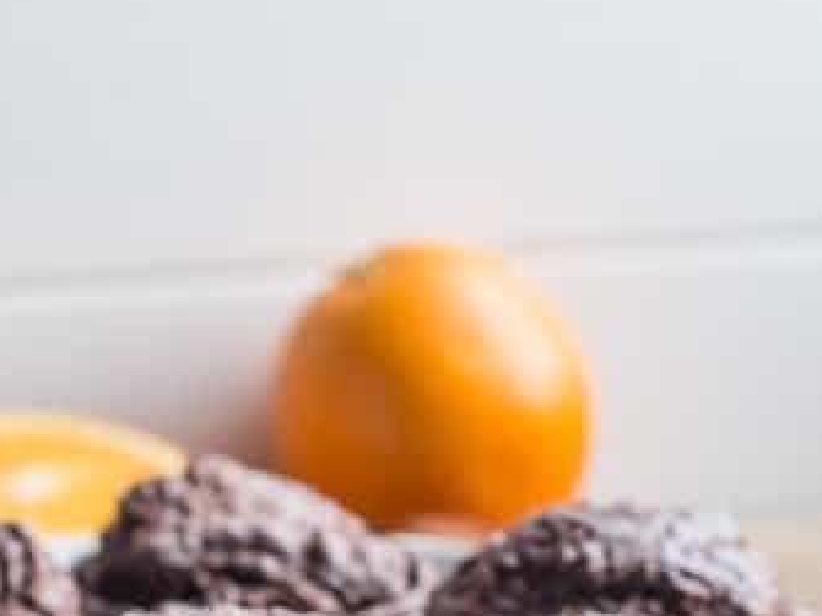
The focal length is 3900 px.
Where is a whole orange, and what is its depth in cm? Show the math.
Position in the image: (433, 391)
Edges: (278, 369), (587, 413)
Size in the image = sqrt((587 - 278)**2 + (413 - 369)**2) = 312 px
Physical size ~ 7.5 cm
Depth = focal length * physical size / size in the image = 3900 * 7.5 / 312 = 93.8 cm
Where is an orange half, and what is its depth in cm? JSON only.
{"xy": [18, 467], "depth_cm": 93.4}
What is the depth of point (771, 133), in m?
1.044
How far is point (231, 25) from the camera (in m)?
0.983
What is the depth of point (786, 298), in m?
1.069
